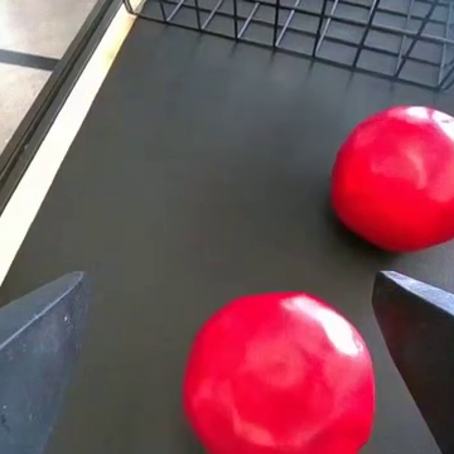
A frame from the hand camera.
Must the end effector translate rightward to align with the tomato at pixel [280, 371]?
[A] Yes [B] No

[A] Yes

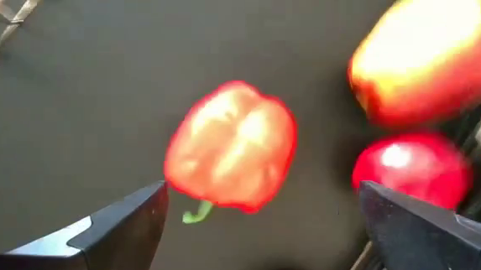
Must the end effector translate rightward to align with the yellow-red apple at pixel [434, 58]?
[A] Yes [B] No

[A] Yes

